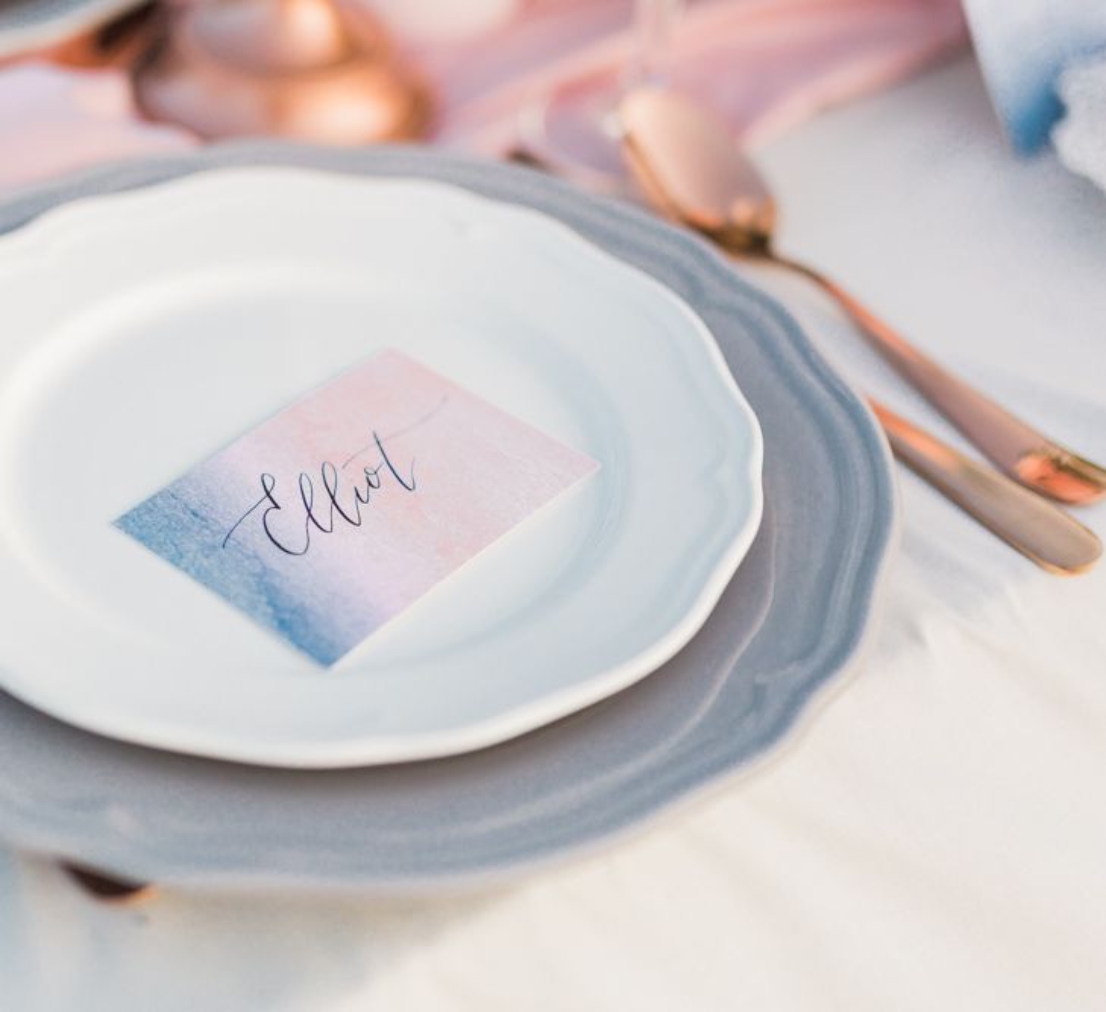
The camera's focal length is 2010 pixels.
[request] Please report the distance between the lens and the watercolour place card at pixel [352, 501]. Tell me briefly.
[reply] Approximately 47.1 cm.
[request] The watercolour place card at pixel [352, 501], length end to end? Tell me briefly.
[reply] My estimate is 10.2 cm.
